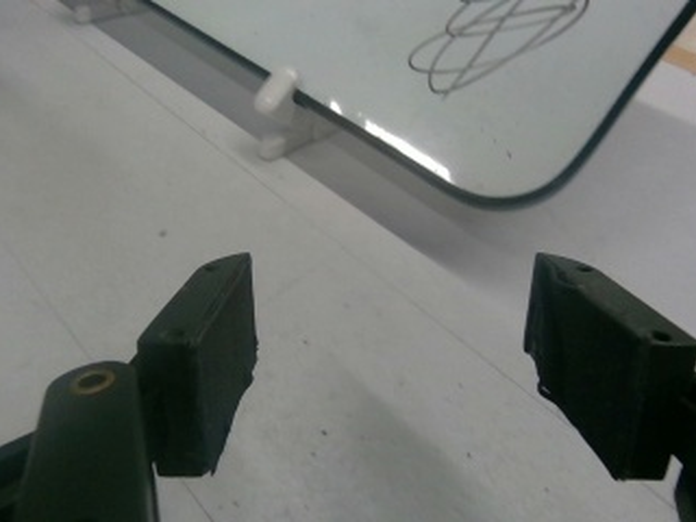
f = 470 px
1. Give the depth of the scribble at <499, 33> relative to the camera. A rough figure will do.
around 171 mm
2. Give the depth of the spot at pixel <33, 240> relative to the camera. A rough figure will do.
around 173 mm
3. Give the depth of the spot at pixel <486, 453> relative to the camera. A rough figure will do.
around 139 mm
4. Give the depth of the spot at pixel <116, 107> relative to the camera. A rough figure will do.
around 230 mm
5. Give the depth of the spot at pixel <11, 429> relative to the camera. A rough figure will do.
around 130 mm
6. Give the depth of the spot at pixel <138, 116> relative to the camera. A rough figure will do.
around 228 mm
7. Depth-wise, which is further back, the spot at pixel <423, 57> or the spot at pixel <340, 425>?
the spot at pixel <423, 57>
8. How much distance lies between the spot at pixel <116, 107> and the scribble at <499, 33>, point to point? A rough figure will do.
around 179 mm
